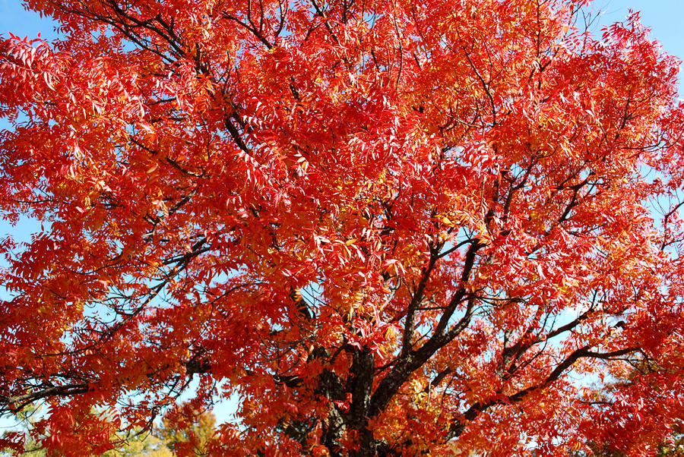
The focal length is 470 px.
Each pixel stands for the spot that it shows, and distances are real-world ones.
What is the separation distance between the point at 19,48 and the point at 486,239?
4999mm

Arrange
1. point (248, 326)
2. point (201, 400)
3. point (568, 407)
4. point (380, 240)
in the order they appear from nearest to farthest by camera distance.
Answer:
point (380, 240)
point (248, 326)
point (568, 407)
point (201, 400)

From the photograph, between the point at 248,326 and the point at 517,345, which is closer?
the point at 248,326

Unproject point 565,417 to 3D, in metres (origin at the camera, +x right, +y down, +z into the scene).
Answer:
(3.40, 2.88, 7.09)

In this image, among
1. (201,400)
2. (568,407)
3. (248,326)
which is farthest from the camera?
(201,400)

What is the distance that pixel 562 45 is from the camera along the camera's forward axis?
22.2ft

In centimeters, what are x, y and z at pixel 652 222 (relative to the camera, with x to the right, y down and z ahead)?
(501, -10, 752)

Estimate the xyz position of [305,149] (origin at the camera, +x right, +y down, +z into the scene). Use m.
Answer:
(-0.43, -0.95, 5.59)

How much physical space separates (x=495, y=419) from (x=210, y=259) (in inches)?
208

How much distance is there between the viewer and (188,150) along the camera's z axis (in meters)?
6.36

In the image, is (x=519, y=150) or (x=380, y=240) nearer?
(x=380, y=240)

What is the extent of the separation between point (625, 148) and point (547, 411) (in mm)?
4209

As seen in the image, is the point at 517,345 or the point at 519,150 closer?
the point at 519,150

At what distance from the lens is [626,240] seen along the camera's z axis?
6980mm

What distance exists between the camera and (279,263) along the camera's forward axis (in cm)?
500

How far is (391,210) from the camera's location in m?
5.87

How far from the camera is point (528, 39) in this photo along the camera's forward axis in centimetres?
709

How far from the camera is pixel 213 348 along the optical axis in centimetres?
680

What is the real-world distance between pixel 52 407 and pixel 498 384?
6585mm

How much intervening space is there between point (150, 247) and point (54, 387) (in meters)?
2.27

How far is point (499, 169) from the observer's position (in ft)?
19.8

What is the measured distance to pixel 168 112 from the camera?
23.5 ft

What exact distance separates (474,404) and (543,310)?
6.43ft
